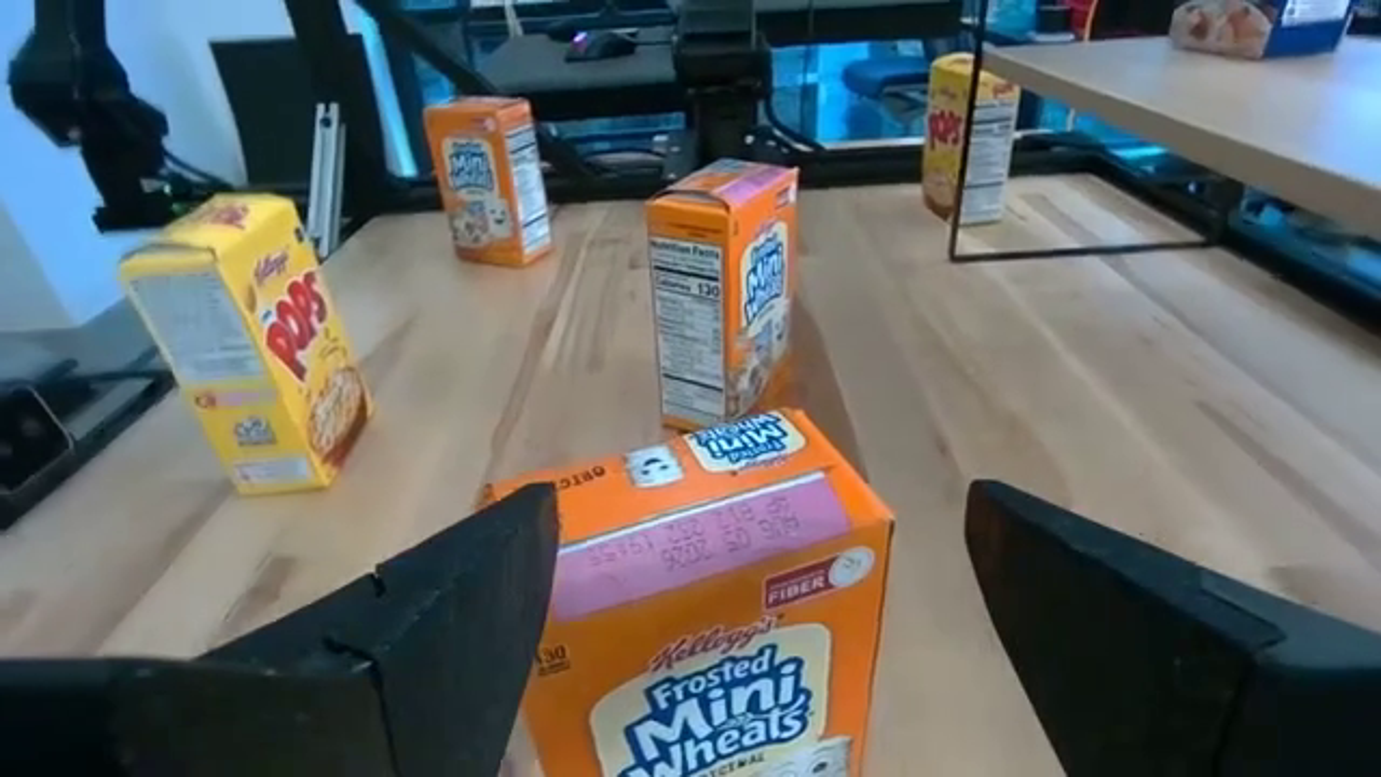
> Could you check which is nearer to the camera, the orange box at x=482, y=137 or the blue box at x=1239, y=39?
blue box
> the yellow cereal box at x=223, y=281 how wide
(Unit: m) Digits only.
0.08
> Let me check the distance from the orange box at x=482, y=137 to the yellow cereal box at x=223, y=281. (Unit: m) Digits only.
0.28
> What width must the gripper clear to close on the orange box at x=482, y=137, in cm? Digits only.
8
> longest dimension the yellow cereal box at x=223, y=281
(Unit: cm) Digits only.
13
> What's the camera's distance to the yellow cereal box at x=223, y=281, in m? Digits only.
0.28
